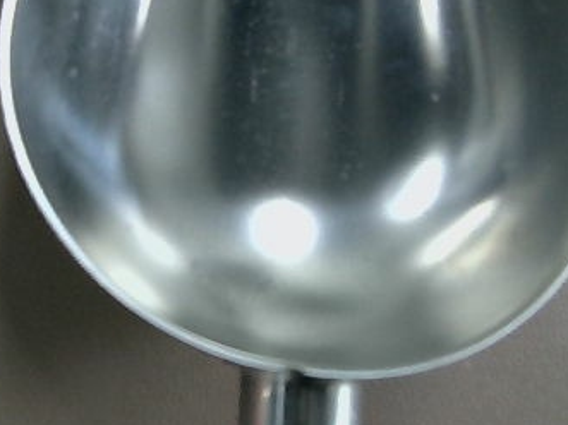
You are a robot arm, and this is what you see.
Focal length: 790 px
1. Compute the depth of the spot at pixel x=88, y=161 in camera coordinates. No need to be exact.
Somewhere near 14 cm.
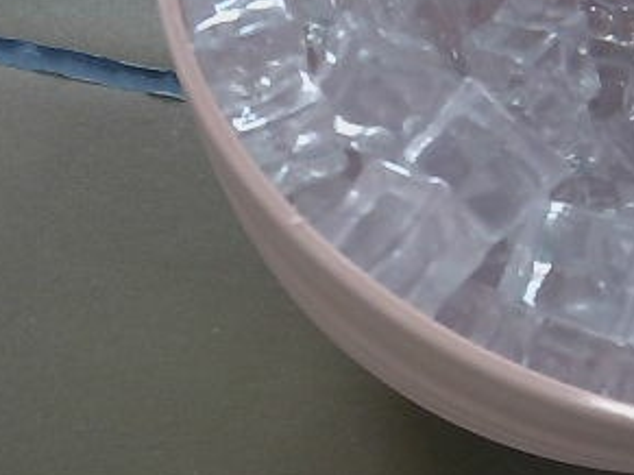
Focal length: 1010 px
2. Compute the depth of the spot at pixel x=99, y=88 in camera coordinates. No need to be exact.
Somewhere near 29 cm.
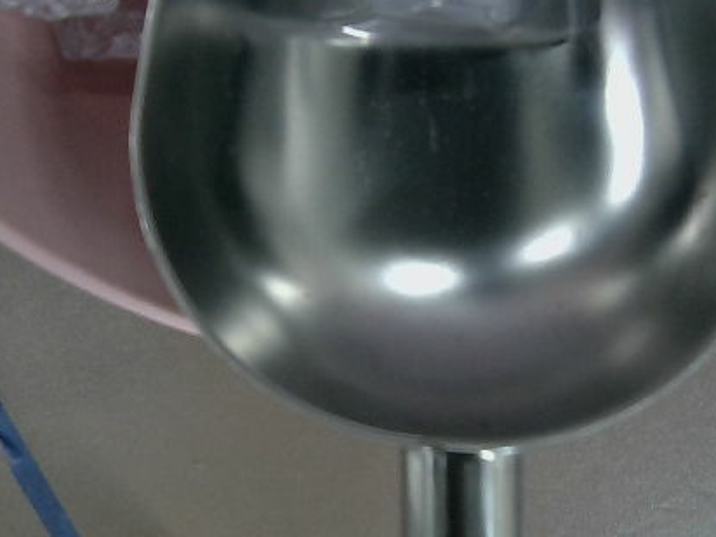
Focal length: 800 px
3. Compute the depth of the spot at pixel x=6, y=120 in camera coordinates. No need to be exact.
Somewhere near 15 cm.
